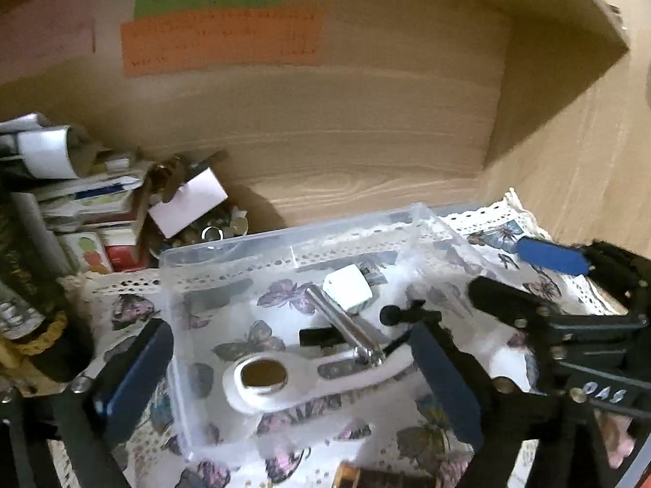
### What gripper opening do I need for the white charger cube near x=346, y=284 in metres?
Roughly 0.034 m

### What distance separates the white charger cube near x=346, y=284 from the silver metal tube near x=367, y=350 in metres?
Roughly 0.066 m

